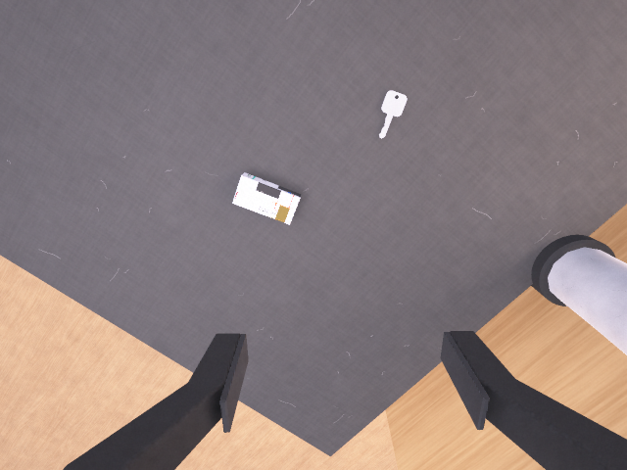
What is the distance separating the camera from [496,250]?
0.431 metres

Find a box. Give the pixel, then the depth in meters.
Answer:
[266,198], 0.394 meters

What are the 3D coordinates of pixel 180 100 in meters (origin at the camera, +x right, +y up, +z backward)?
(-0.144, 0.146, -0.379)

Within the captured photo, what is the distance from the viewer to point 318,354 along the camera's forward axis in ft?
1.611

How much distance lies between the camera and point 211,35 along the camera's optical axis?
1.173 feet

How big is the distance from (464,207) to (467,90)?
129mm

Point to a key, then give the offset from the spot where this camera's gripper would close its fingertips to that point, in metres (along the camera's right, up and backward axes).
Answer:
(392, 109), offset (0.074, 0.173, -0.256)

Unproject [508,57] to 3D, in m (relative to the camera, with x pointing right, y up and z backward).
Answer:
(0.201, 0.183, -0.358)

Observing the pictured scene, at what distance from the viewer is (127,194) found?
41.7cm

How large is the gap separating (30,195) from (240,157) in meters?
0.261

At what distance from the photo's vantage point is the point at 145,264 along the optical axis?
1.471 ft

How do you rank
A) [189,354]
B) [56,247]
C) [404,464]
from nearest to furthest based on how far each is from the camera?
[56,247] < [189,354] < [404,464]

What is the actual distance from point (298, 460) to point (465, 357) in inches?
72.93

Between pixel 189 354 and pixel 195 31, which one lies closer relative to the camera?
pixel 195 31

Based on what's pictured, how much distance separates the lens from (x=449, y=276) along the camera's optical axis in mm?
445

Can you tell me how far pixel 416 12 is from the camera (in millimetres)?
347

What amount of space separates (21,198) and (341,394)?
0.492 meters

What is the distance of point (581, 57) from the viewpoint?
1.171 ft

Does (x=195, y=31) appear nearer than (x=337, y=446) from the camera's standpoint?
Yes
